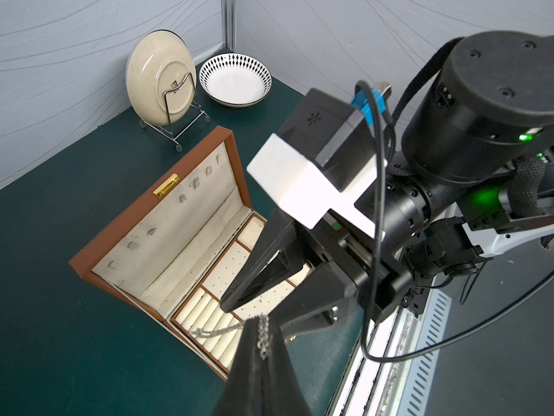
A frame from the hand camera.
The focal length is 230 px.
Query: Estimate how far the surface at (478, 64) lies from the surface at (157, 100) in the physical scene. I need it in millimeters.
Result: 492 millimeters
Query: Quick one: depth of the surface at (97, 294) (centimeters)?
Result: 39.1 centimeters
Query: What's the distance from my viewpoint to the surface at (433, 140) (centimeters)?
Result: 14.2 centimeters
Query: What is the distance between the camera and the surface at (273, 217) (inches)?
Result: 6.4 inches
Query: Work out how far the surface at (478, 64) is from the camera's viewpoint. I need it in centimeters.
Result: 12.0 centimeters
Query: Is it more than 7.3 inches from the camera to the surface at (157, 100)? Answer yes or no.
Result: yes
